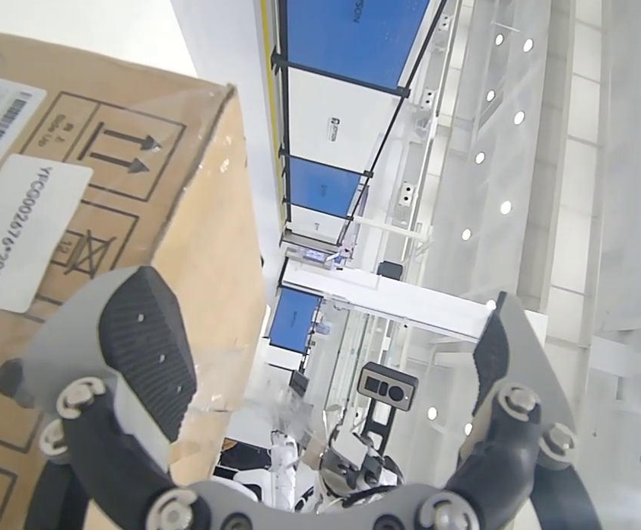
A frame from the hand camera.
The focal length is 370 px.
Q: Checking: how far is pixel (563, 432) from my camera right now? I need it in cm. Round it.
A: about 8 centimetres
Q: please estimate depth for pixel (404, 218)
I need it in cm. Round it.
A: about 664 centimetres
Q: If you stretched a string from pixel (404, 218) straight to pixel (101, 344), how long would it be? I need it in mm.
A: about 6809 millimetres
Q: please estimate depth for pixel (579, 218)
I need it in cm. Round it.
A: about 466 centimetres
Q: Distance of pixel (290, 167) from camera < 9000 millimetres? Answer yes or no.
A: yes
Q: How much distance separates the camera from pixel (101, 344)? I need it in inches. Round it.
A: about 3 inches
